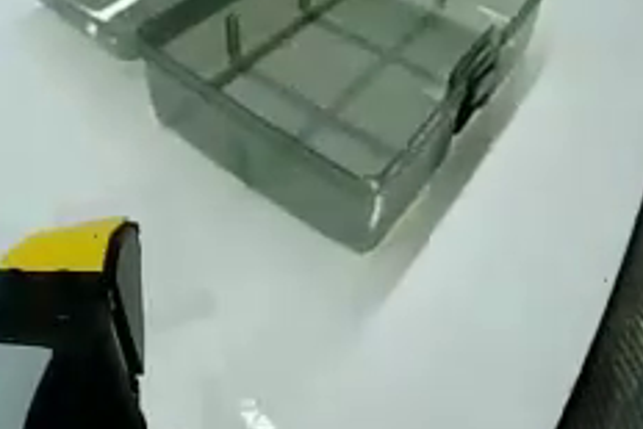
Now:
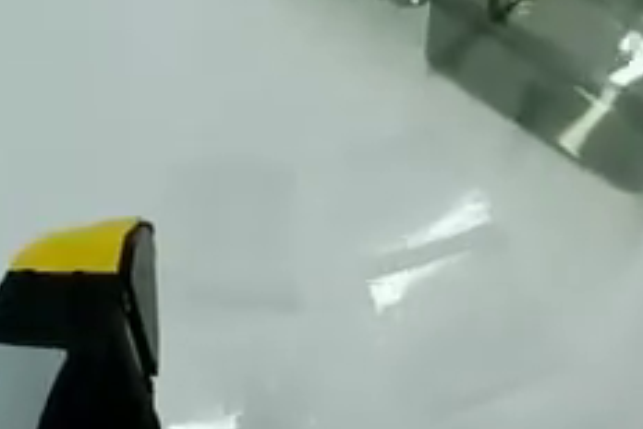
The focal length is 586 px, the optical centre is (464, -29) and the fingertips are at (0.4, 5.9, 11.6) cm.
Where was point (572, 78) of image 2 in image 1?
[293, 129]
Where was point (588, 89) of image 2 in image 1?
[311, 140]
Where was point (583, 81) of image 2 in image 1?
[306, 131]
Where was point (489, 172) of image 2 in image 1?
[203, 234]
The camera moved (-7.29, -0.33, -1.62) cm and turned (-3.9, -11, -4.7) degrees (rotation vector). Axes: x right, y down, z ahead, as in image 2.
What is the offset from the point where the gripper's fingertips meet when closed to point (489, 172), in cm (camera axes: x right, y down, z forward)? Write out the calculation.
Same point in image 1: (203, 234)
Lens distortion: too large to triangulate
Depth by eye ≈ 22.0 cm
Right of the camera ≈ 1.0 cm
Down from the camera ≈ 7.9 cm
Offset = (right, down, depth) - fingertips = (1.0, 7.9, 22.0) - (0.4, 5.9, 11.6) = (0.6, 2.0, 10.4) cm
Would the fingertips close on that exact spot? no
